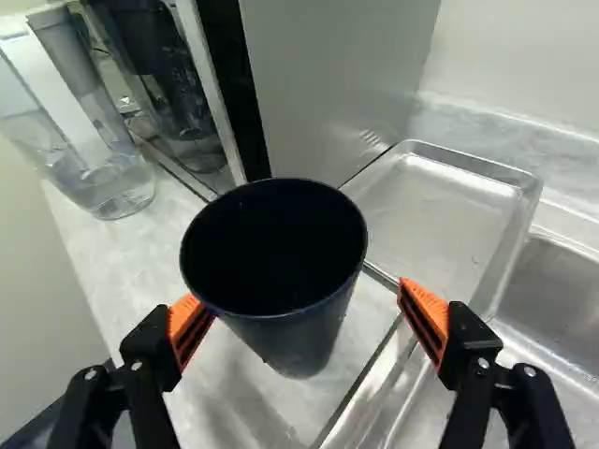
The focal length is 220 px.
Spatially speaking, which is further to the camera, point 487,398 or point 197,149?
point 197,149

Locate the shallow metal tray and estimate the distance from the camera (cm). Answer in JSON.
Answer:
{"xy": [449, 210], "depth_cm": 34.5}

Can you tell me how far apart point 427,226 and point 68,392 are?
1.209ft

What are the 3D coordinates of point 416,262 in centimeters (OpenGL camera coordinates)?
(13.5, -3.6, -28.3)

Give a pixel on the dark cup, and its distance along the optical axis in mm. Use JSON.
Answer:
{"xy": [314, 327], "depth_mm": 99}

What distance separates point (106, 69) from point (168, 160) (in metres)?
0.31

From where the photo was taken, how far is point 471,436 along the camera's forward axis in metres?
0.08

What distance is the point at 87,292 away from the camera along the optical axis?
0.904ft

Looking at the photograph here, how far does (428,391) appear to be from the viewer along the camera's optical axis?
0.21 metres

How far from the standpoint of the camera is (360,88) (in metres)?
0.26

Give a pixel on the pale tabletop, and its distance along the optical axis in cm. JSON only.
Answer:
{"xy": [206, 402], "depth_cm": 20.1}

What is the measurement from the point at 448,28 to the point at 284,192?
45.6 cm

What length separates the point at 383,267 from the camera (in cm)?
27.9

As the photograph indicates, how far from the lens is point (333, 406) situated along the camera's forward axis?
0.19 metres

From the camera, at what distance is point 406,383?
204mm

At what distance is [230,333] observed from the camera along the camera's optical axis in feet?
0.79

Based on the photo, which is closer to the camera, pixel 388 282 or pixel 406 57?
pixel 388 282

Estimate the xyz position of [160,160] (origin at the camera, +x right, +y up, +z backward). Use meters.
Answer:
(-0.296, 0.147, -0.440)

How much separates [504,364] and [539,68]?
0.47m

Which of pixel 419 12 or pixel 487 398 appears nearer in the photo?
pixel 487 398
